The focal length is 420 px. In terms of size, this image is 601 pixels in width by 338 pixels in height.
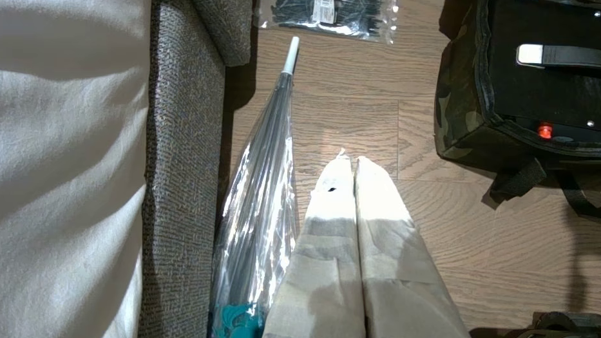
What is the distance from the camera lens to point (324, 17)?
28.76 inches

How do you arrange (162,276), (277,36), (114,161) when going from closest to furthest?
(114,161)
(162,276)
(277,36)

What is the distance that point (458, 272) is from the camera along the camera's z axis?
631mm

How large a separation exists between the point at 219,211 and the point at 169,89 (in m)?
0.299

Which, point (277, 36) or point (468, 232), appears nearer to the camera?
point (468, 232)

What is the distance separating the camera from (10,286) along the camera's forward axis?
0.193m

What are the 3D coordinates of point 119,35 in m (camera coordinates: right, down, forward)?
(-0.124, -0.090, 0.291)

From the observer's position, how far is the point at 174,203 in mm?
386

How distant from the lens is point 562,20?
55.6cm

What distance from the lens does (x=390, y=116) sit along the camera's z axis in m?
0.692

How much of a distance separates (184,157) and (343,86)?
37.1cm

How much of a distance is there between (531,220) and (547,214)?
2.7 cm

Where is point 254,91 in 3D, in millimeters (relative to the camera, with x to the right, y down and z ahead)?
(-79, -130, 711)

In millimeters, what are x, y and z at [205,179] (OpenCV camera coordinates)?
(-113, 13, 489)

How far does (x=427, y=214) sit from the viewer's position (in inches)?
25.66

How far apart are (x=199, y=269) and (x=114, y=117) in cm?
23.8

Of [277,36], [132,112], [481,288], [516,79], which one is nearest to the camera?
[132,112]

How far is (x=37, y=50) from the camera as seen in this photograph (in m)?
0.213

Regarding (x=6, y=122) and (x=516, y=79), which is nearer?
(x=6, y=122)

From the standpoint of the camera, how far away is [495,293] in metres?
0.622

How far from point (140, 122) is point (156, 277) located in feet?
0.428

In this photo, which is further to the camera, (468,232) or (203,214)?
(468,232)

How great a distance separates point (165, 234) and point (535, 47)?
504 mm
